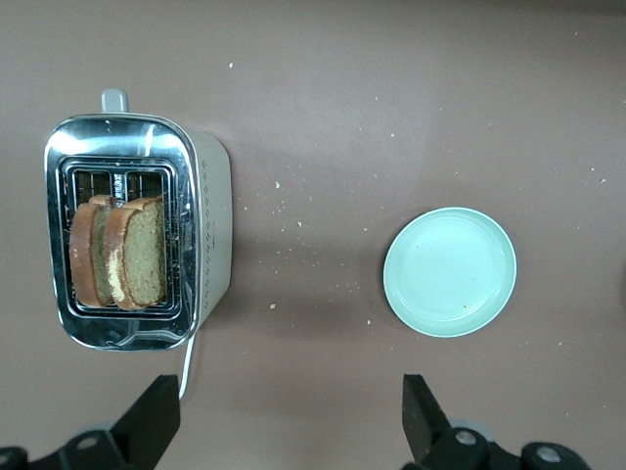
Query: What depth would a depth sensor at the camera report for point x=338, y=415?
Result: That's 62.0 centimetres.
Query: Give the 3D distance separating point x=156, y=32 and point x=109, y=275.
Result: About 36.7 centimetres.
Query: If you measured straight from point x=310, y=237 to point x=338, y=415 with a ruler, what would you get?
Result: I get 30.0 centimetres.
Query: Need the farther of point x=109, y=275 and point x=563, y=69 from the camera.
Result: I'd go with point x=563, y=69.
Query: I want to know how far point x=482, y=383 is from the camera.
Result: The depth is 61.5 centimetres.
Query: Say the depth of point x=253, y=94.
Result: Its depth is about 53.3 centimetres.
